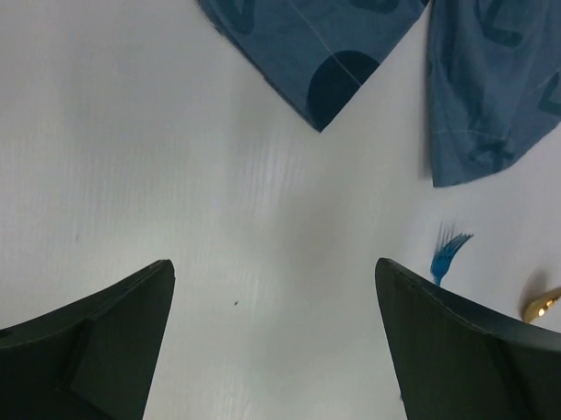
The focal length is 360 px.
In the camera view, does sliding the shiny gold metal spoon seen at (537, 308) away from the slim metallic blue fork seen at (449, 243) mean moving it right or left? Answer: right
Rotating the picture 90 degrees counterclockwise, which would sit farther right, the shiny gold metal spoon seen at (537, 308) or the slim metallic blue fork seen at (449, 243)? Answer: the shiny gold metal spoon
Reading the objects left to right like words in a sentence, does the shiny gold metal spoon seen at (537, 308) come before or after the slim metallic blue fork seen at (449, 243)? Answer: after
